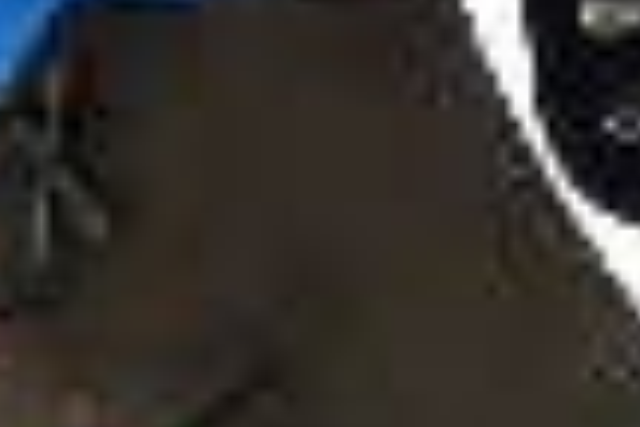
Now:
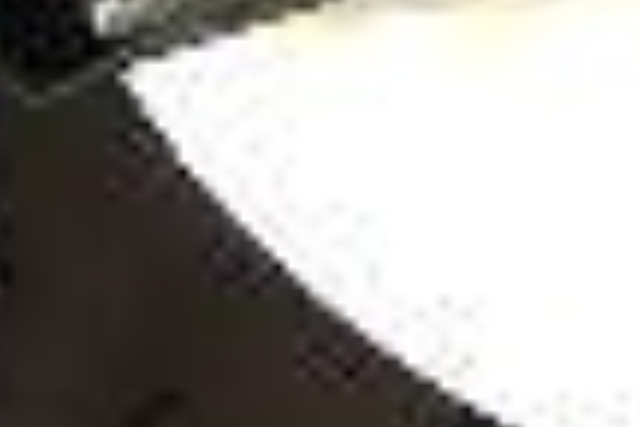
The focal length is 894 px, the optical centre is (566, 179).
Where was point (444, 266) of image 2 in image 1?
out of view
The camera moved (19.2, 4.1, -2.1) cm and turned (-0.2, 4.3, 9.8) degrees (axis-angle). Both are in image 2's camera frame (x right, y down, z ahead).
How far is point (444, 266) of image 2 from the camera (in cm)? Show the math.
In image 1: out of view, so can't triangulate
Depth by eye ≈ 40.0 cm
